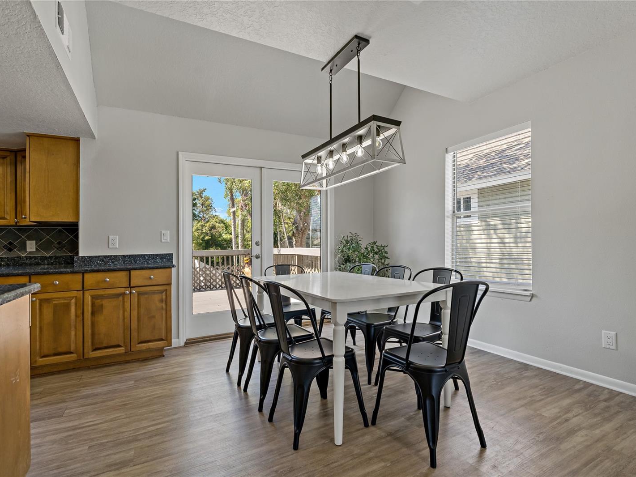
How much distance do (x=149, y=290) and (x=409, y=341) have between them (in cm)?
260

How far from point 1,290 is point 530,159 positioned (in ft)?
12.4

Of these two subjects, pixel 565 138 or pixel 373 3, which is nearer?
pixel 373 3

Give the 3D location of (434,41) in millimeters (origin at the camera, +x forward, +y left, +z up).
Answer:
(2572, -858, 1450)

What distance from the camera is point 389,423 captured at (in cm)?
212

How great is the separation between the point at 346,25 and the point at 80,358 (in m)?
3.46

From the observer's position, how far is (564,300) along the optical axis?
9.47 feet

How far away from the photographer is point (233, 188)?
4.18 meters

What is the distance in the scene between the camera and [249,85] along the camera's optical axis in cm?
380

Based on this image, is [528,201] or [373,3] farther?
[528,201]

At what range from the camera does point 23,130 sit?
3062 mm

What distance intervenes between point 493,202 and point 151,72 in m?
3.62

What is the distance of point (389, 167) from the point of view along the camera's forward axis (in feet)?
7.79

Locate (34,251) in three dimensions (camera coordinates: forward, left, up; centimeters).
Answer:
(357, 288, -13)

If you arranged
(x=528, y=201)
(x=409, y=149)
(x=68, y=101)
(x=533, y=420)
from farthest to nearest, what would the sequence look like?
(x=409, y=149) → (x=528, y=201) → (x=68, y=101) → (x=533, y=420)

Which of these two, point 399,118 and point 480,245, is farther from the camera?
point 399,118

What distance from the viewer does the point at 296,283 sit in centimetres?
269

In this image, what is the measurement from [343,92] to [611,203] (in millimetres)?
2917

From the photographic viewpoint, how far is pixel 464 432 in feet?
6.62

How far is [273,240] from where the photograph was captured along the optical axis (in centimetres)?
440

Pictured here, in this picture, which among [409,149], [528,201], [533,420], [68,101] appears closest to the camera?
[533,420]

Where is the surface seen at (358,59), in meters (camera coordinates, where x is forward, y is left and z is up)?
(2.64, -0.31, 1.35)

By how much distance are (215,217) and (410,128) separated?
8.77ft
